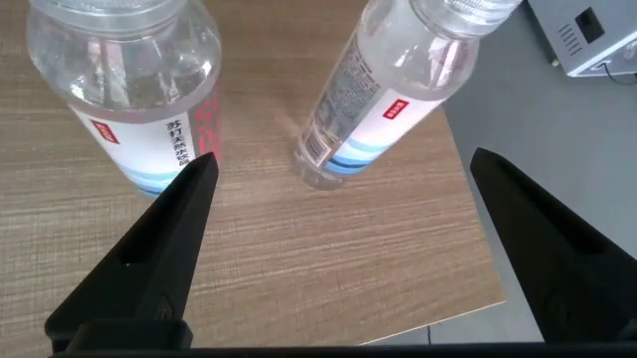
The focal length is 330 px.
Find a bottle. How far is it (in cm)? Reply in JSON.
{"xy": [403, 69], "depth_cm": 13.8}
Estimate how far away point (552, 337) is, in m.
0.080
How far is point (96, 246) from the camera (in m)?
0.221
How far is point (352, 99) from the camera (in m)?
0.170
